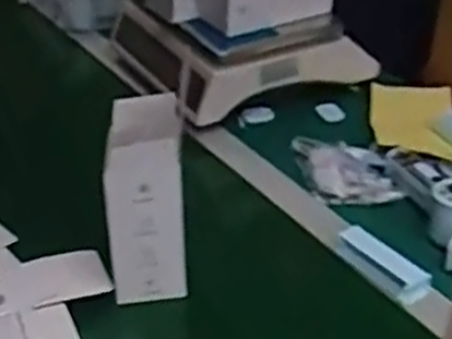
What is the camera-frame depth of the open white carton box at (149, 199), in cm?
79.3
